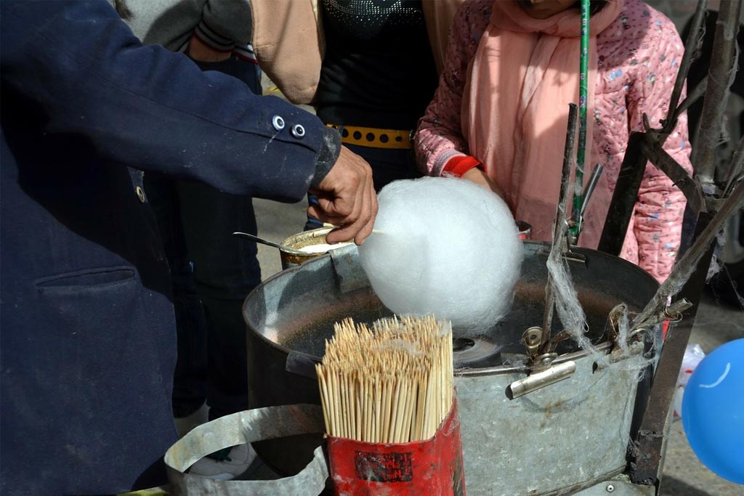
In camera coordinates, the metal spoon has a depth of 153 centimeters.
Side to side, the width of the bundle of bamboo stick is about 15 centimeters.
The real width of the white cotton candy ball is roughly 20 centimeters.
The picture puts the white cotton candy ball at a depth of 140 centimeters.
